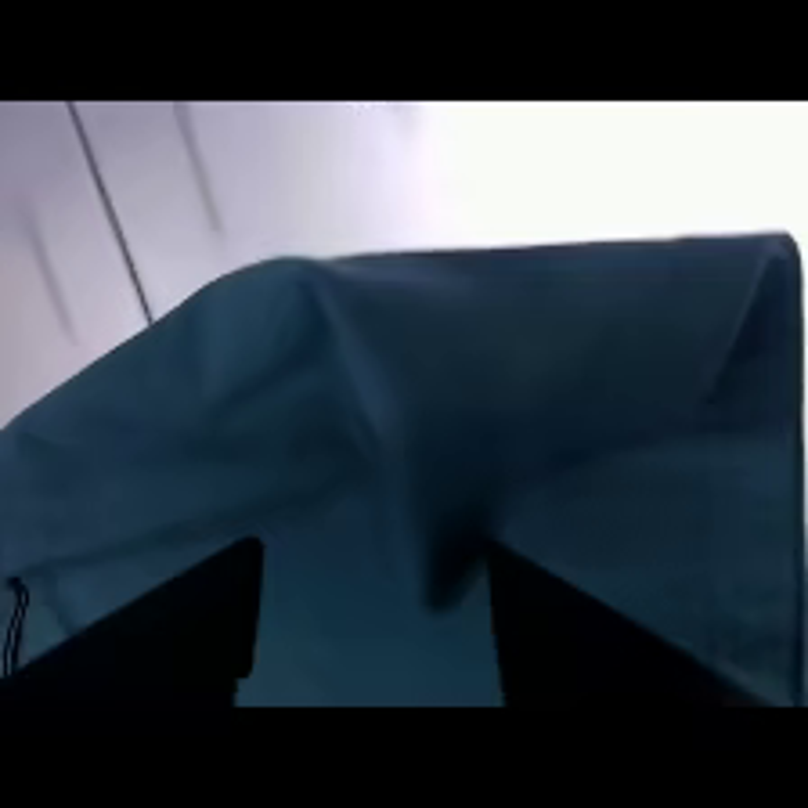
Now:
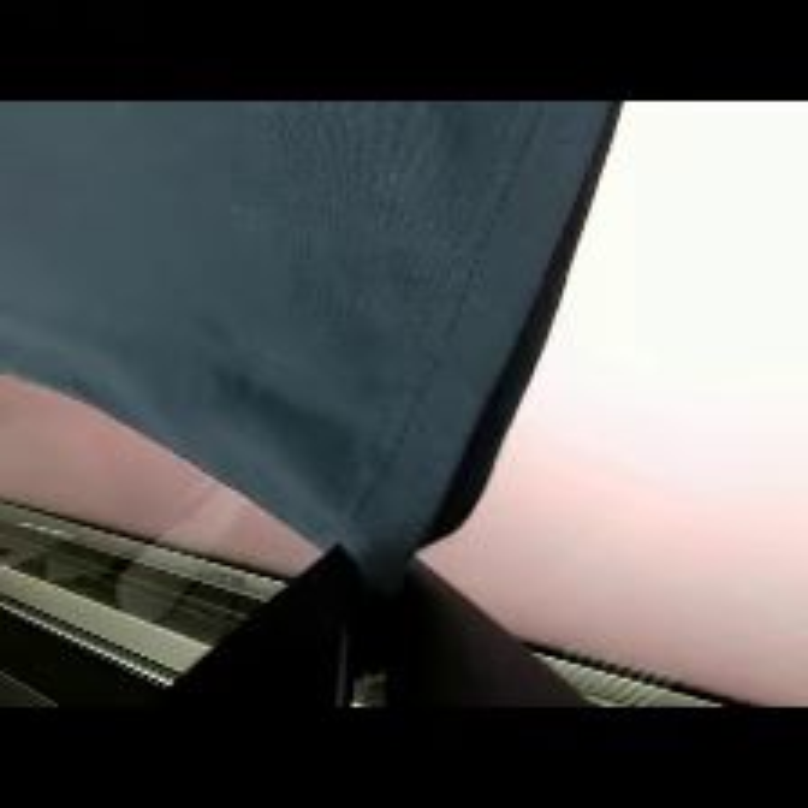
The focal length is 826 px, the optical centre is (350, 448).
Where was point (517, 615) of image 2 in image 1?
out of view
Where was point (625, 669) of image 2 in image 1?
out of view
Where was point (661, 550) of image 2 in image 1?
out of view
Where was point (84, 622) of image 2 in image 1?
out of view
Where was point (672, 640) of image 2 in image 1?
out of view
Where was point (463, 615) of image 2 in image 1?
on the gripper
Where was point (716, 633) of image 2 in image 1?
out of view
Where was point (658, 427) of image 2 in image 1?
out of view
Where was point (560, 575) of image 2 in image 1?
out of view
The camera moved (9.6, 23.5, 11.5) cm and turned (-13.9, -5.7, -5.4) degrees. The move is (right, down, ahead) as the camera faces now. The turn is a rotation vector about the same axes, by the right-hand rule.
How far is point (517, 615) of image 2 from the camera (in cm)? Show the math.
Same point in image 1: out of view, so can't triangulate
Depth ≈ 25.9 cm
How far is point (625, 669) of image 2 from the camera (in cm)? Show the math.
Same point in image 1: out of view, so can't triangulate
Depth ≈ 23.9 cm
